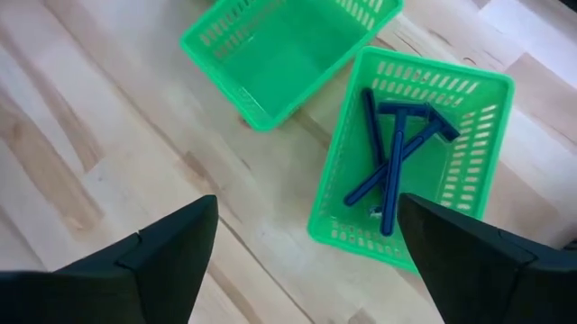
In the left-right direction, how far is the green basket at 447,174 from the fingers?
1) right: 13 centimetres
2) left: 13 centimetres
1) right: 13 centimetres
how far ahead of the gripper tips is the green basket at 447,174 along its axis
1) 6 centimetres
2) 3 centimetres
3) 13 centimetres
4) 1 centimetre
3) 13 centimetres
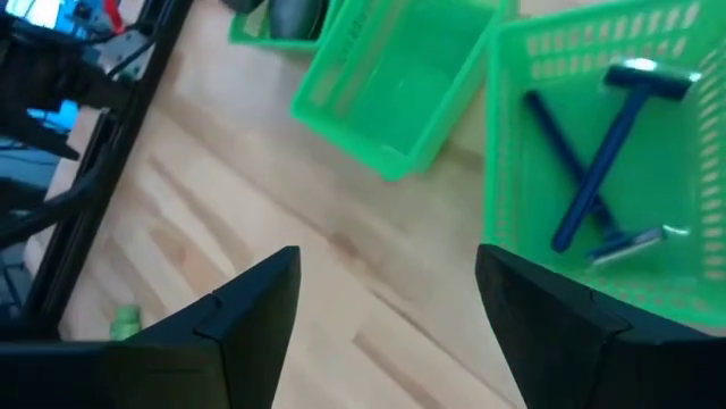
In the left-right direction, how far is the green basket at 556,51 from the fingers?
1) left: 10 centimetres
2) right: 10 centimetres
2) right: 10 centimetres
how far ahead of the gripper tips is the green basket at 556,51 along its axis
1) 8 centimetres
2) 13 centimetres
2) 13 centimetres
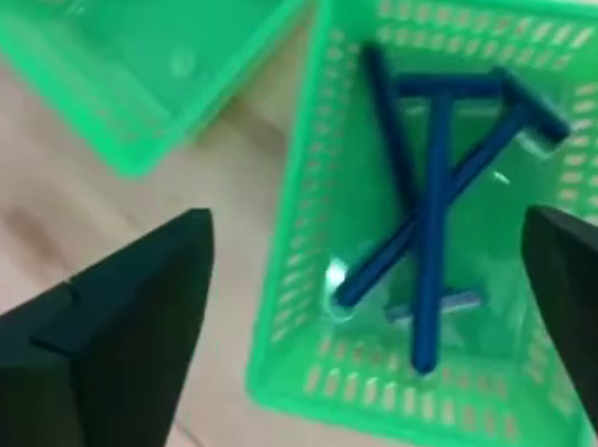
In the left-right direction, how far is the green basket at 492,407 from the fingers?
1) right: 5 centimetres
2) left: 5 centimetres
1) right: 5 centimetres
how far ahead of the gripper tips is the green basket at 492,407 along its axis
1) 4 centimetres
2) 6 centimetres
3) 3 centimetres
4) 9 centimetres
2) 6 centimetres
